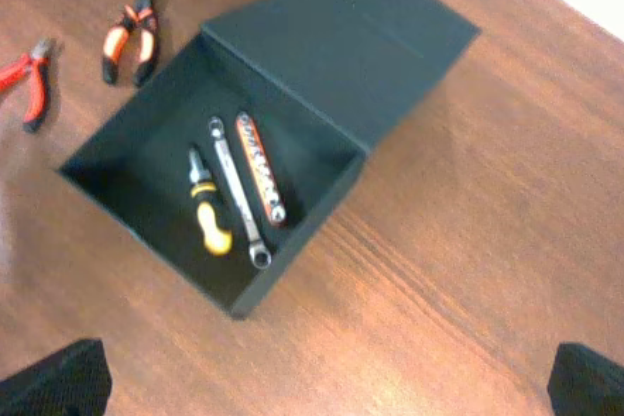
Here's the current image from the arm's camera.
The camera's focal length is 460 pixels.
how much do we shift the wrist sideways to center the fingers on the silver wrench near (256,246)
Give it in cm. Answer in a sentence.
For the fingers to line up with the silver wrench near (256,246), the hand should shift 7.3 cm left.
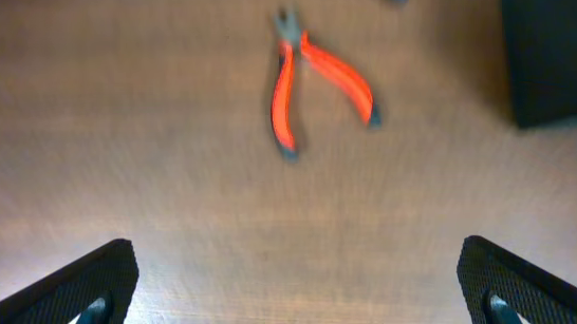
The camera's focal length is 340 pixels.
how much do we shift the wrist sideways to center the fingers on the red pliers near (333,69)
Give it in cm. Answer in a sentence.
For the fingers to line up with the red pliers near (333,69), the hand should shift 2.4 cm right.
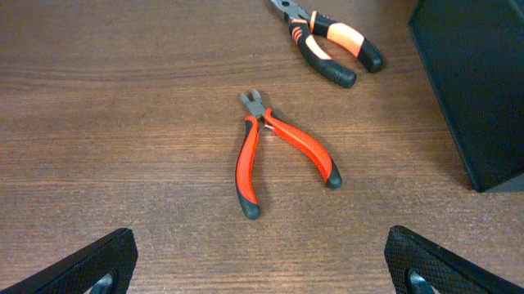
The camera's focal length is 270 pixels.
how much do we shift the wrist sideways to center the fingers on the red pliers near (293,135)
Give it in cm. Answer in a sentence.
For the fingers to line up with the red pliers near (293,135), the hand should shift 2.4 cm right.
